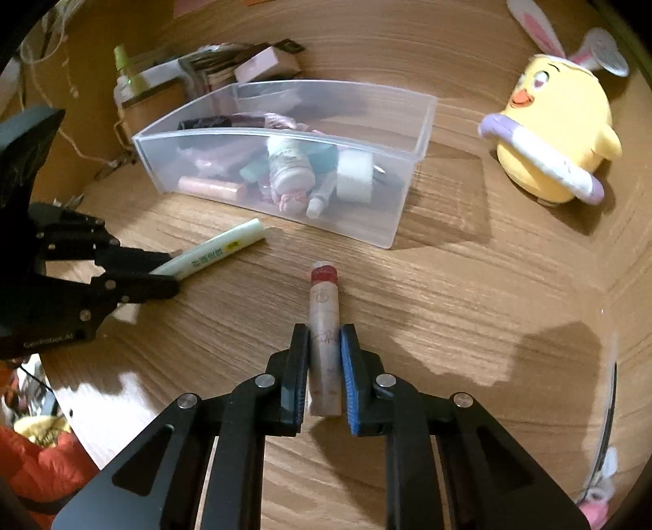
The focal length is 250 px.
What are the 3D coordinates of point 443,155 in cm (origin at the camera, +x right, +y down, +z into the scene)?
(14.3, -13.4, 25.0)

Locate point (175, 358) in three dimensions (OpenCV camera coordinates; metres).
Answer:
(-0.087, 0.052, 0.125)

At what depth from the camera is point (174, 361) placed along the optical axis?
0.124 meters

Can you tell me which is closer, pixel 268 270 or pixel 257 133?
pixel 257 133

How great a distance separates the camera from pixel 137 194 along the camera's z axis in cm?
24.7

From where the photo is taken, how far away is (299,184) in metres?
0.153

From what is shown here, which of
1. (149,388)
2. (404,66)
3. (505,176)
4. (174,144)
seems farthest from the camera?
(404,66)

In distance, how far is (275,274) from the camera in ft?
0.522

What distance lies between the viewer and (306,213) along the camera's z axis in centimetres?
17.3

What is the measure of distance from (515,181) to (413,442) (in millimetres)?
279

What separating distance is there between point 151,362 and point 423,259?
189 millimetres

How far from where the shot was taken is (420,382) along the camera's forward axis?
0.368 feet

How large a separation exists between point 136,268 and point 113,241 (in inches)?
1.10

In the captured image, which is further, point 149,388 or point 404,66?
point 404,66

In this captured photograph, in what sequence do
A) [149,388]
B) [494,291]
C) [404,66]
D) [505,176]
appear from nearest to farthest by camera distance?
[149,388], [494,291], [505,176], [404,66]

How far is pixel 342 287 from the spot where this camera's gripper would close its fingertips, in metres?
0.035

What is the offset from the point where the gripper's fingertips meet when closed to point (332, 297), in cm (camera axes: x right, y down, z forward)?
(0.4, -2.3, 0.0)

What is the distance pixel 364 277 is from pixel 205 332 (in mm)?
103

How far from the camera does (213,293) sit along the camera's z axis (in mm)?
152

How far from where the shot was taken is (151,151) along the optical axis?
178 millimetres

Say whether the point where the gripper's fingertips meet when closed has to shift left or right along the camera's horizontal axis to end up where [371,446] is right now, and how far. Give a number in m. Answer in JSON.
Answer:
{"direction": "right", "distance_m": 0.022}

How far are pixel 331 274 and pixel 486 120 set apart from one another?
235mm

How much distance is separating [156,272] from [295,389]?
0.128 meters

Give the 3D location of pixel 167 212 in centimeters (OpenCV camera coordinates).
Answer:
(-15.3, -5.8, 21.2)

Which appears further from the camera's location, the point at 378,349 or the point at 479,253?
the point at 479,253

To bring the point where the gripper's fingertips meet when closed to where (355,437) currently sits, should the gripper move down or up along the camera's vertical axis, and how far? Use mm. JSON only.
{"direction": "down", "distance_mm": 42}

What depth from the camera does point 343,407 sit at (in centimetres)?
10.7
